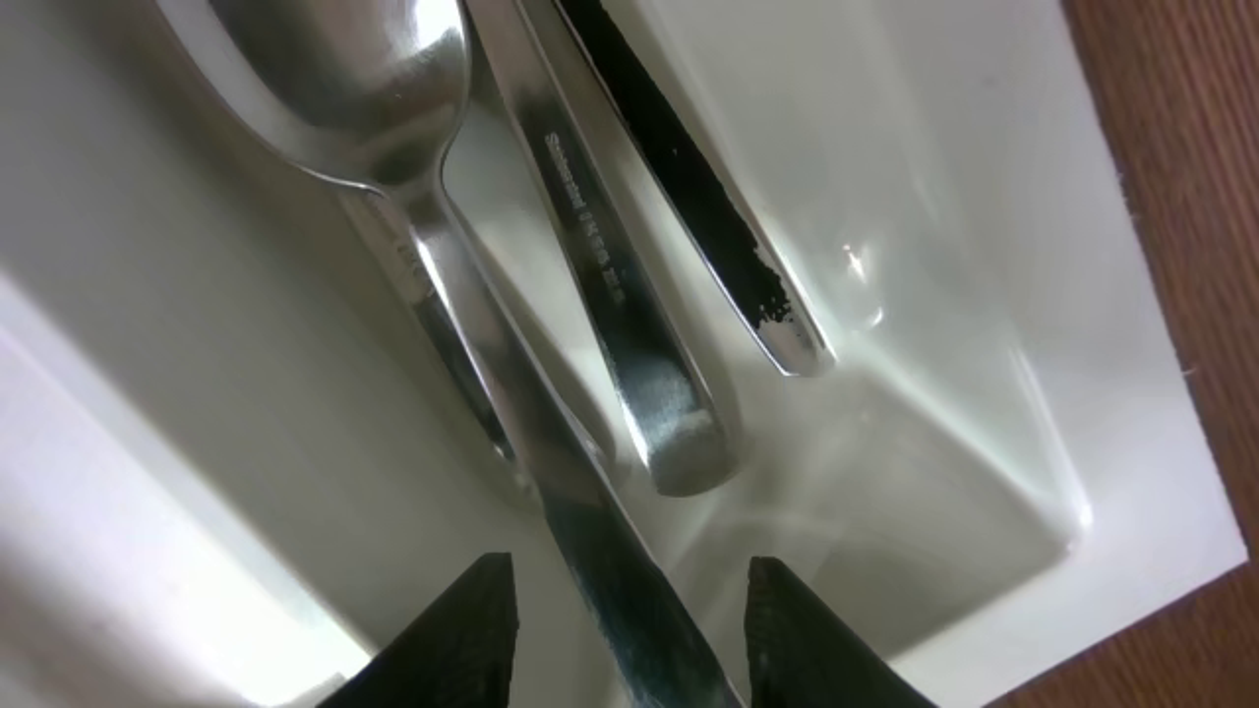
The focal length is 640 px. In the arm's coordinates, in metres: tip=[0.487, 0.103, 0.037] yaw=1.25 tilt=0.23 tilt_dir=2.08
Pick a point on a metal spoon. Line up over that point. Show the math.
Metal spoon: pixel (339, 71)
Spot straight below the gripper: (611, 539)
Gap right in the picture: about -0.042 m
Gap up in the picture: about 0.075 m
Picture right, in the arm's axes = (cos(yaw), sin(yaw)) = (cos(1.25), sin(1.25)) = (0.315, 0.949)
Picture up, in the arm's axes = (-sin(yaw), cos(yaw)) = (-0.949, 0.315)
Move = gap right * picture right + gap up * picture up = -0.042 * (0.315, 0.949) + 0.075 * (-0.949, 0.315) = (-0.084, -0.016) m
Target = tip + move = (0.487, 0.103) + (-0.084, -0.016) = (0.403, 0.087) m
Length of the move = sqrt((-0.084)^2 + (-0.016)^2) = 0.086 m
Lined up before the move (within 0.02 m)? 0.086 >= 0.02, so no
